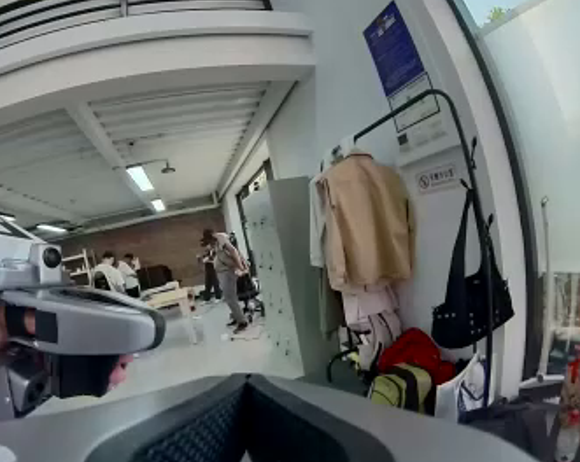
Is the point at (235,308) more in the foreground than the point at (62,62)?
No
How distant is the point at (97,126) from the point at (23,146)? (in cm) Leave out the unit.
100
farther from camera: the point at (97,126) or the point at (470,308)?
point at (97,126)
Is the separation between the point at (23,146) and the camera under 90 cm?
No
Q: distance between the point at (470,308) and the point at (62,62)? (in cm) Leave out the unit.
276
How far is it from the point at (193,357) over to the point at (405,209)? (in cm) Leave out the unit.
314
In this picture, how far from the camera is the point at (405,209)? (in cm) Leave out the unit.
149
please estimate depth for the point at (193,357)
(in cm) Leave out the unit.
316
